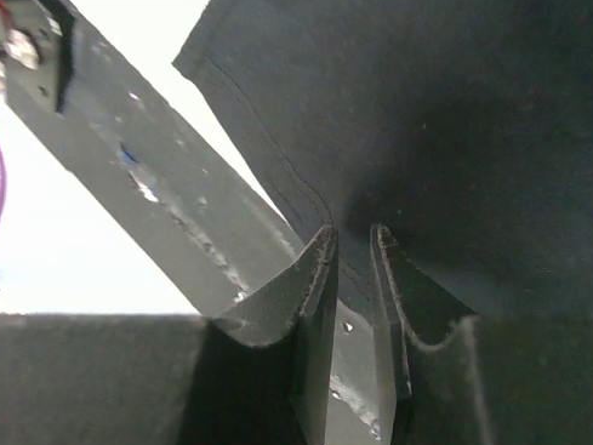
Query: What's the horizontal offset of the black fabric at (494,68) from the tool tip in this view, in m? Use a full sentence.
Result: Lining my fingers up with the black fabric at (494,68) takes a sideways move of 0.035 m right.
Query: How far must you still advance to be level with the black fabric at (494,68), in m? Use a full sentence.
Result: The approach-axis offset between the TCP and the black fabric at (494,68) is 0.016 m.
